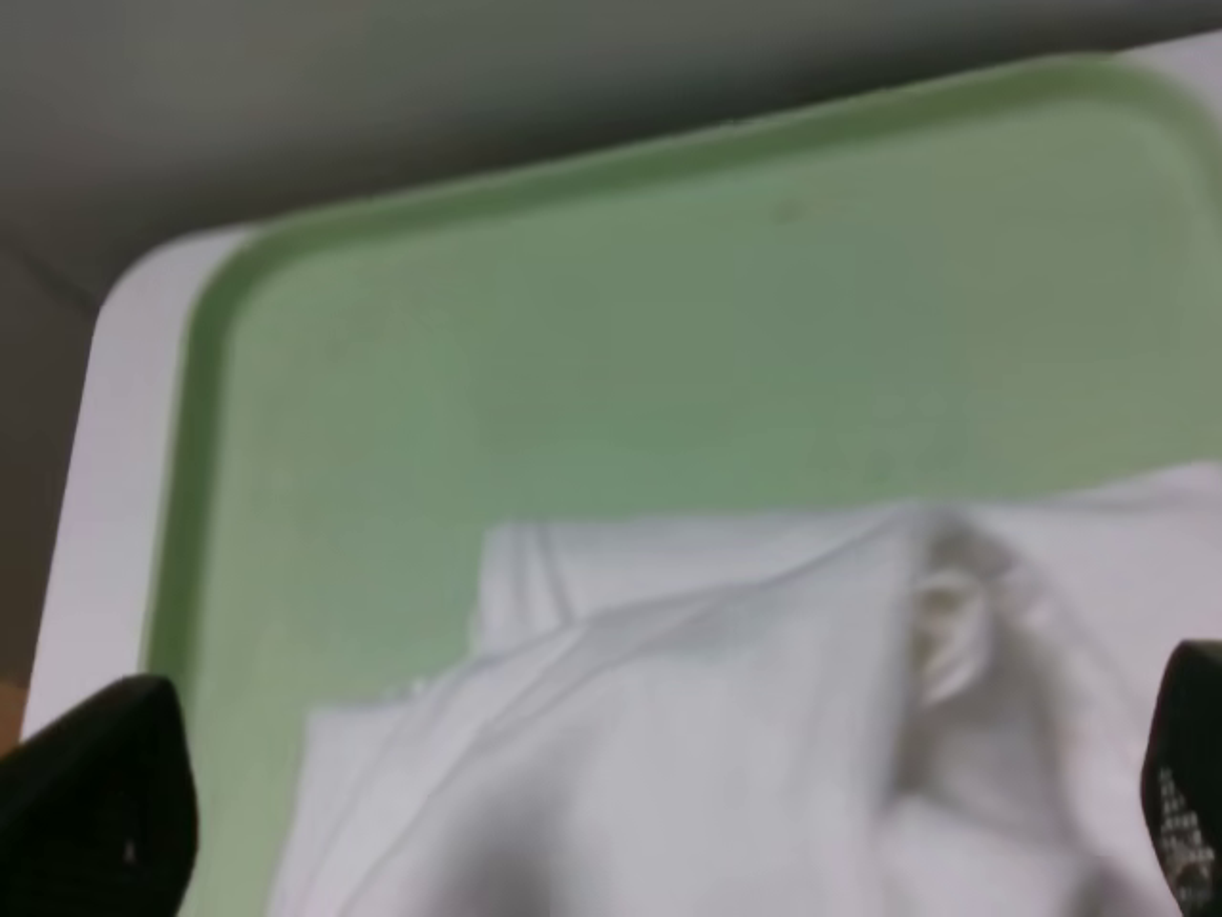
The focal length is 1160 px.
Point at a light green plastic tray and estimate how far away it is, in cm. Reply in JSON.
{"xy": [940, 287], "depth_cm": 31.0}
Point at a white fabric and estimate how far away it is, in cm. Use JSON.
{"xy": [867, 711], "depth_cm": 25.8}
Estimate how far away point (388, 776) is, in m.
0.288
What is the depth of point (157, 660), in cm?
32.4
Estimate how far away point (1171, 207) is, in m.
0.304
